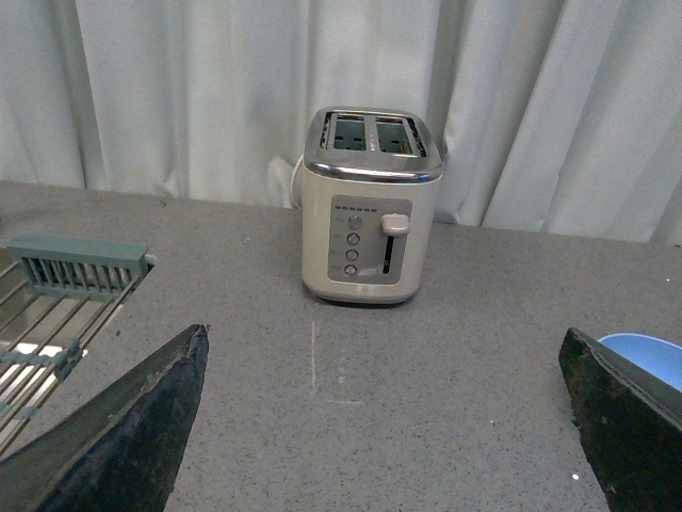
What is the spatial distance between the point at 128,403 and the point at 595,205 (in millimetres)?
770

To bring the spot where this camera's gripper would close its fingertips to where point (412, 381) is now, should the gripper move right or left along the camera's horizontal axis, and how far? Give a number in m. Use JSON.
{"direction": "right", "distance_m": 0.065}

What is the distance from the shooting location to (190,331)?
0.094 m

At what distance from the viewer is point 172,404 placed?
0.081m

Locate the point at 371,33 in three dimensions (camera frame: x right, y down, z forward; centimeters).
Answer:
(4.3, -32.0, 59.3)

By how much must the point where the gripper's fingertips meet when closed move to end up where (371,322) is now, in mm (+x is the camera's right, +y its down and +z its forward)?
(27, 54, 410)

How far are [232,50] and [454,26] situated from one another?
31.7 centimetres

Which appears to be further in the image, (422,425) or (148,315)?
(148,315)

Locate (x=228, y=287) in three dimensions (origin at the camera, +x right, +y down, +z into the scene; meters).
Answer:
(-0.145, 0.033, 0.552)

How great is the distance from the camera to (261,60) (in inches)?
24.66

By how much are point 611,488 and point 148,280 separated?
569 millimetres

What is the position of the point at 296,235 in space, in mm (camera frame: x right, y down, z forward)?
(-69, -43, 672)

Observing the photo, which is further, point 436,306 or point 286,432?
point 436,306

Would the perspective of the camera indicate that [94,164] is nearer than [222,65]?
No

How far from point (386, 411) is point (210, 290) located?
0.895 ft

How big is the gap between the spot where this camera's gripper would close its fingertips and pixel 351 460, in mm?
301

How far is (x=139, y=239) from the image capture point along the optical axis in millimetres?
645

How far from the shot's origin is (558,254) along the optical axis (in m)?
0.673

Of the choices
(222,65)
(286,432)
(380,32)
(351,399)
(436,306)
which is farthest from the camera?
(222,65)

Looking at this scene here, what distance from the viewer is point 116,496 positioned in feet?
0.220

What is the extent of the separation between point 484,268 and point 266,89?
1.398 feet

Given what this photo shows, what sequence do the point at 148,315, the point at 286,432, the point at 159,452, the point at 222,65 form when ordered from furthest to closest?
the point at 222,65 > the point at 148,315 > the point at 286,432 > the point at 159,452

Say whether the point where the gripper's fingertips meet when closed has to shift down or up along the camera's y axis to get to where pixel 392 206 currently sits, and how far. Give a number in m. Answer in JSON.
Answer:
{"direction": "up", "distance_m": 0.076}

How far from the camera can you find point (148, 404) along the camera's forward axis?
0.073 meters

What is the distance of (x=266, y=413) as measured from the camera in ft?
1.300

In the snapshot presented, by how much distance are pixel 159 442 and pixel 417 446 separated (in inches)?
13.45

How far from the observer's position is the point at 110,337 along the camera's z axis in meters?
0.468
